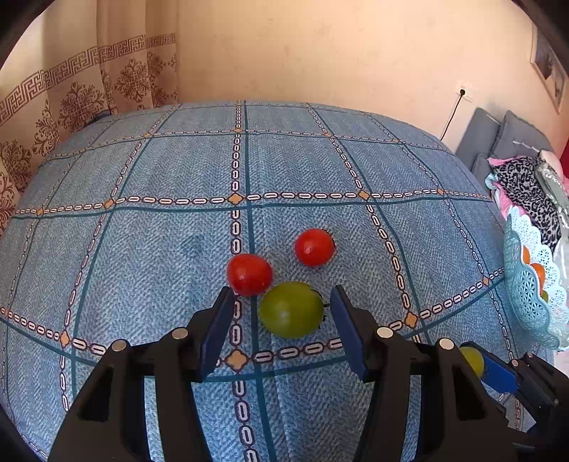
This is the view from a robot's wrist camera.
Behind the spot at pixel (378,229), at a greater camera distance, sits the spot at pixel (436,194), by 4 centimetres.
Measured from the camera, the farther of the spot at pixel (270,113) and the spot at pixel (354,216) is the spot at pixel (270,113).
The spot at pixel (436,194) lies at a distance from the spot at pixel (412,214) of about 7 centimetres.
The spot at pixel (460,191) lies at roughly 25 centimetres from the camera.
